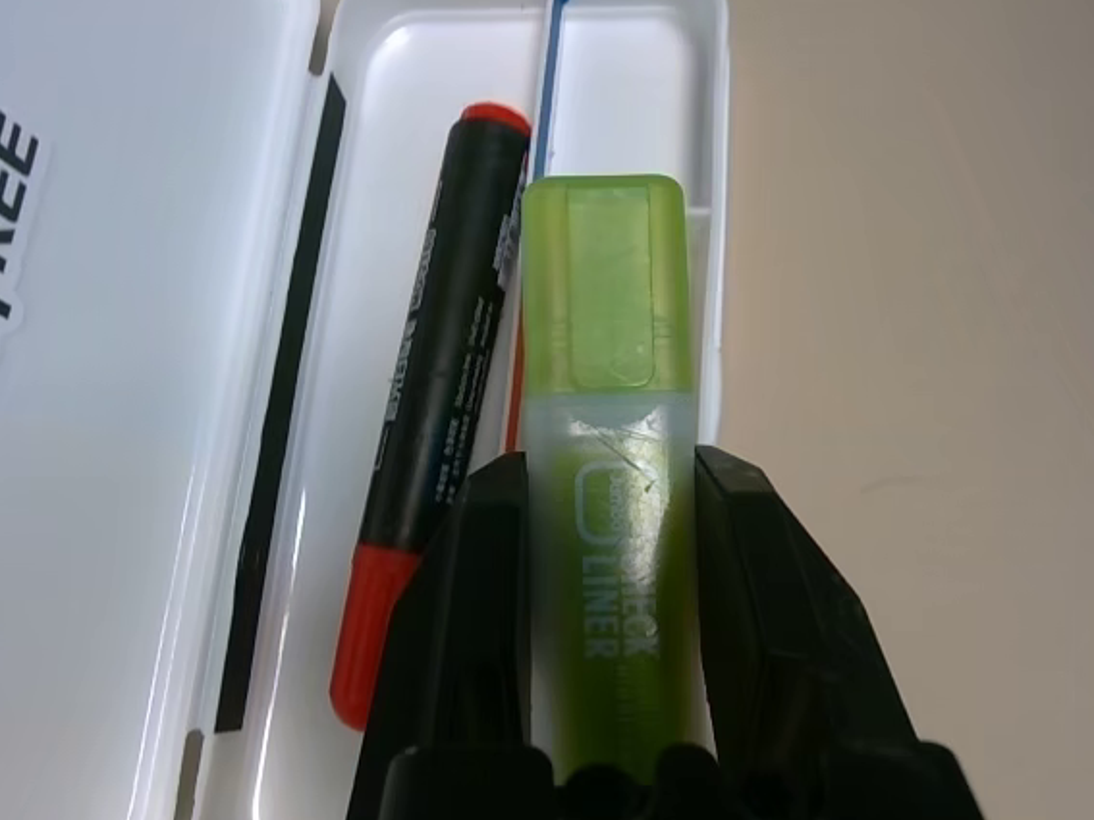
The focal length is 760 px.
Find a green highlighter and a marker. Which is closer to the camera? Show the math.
Green highlighter: pixel (610, 464), depth: about 10.4 cm
Marker: pixel (427, 408), depth: about 14.4 cm
Depths: 10.4 < 14.4
Closer to the camera: green highlighter
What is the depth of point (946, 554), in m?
0.14
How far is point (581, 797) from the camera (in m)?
0.06
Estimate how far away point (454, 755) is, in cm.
6.3
